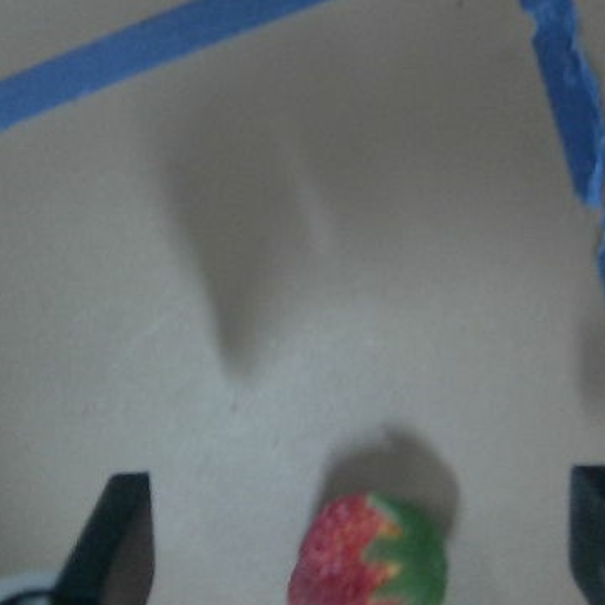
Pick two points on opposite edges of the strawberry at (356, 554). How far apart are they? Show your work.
Physical size ≈ 3.1 cm
Opposite edges: (299, 554), (443, 554)
Size in the image = 443 − 299 = 144 px
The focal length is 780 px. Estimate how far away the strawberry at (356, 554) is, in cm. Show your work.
Depth = focal length × physical size ÷ size in the image = 780 × 3.1 ÷ 144 = 16.8 cm
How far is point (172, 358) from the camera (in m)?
0.18
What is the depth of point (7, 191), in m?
0.18
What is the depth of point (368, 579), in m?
0.16
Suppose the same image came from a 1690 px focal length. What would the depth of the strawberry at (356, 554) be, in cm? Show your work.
Depth = focal length × physical size ÷ size in the image = 1690 × 3.1 ÷ 144 = 36.4 cm
